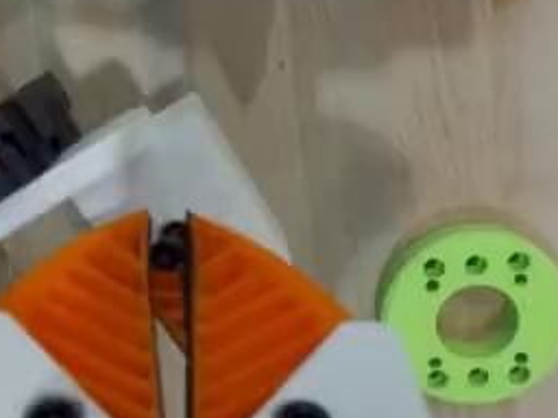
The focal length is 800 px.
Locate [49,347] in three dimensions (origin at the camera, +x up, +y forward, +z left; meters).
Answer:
(-0.023, 0.127, 0.038)

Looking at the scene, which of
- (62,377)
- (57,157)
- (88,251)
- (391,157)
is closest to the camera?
(62,377)

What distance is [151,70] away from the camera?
14.93 inches

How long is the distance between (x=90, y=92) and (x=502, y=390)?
0.250 meters

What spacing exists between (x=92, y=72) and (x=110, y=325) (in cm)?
26.3

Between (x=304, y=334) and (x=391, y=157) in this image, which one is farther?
(x=391, y=157)

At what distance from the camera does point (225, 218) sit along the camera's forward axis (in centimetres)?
20.8

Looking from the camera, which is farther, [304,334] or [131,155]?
[131,155]

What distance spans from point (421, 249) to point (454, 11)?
112mm

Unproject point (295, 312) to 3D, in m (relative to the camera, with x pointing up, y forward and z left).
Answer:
(-0.018, 0.142, -0.003)

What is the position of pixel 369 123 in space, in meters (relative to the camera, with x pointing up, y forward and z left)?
(0.041, 0.394, -0.042)

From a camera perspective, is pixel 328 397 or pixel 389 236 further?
pixel 389 236

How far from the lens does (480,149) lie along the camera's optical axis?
0.401 meters

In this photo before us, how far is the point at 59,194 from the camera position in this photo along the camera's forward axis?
0.632 ft

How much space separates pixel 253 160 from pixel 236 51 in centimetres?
5.3

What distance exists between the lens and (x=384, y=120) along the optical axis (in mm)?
394

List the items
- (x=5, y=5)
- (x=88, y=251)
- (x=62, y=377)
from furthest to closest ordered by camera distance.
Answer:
1. (x=5, y=5)
2. (x=88, y=251)
3. (x=62, y=377)

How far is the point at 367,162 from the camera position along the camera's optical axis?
398 mm

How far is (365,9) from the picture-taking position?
1.249 ft

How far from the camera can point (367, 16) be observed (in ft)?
1.251

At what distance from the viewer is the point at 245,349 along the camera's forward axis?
13.4 cm

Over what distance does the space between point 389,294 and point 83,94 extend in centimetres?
17.8
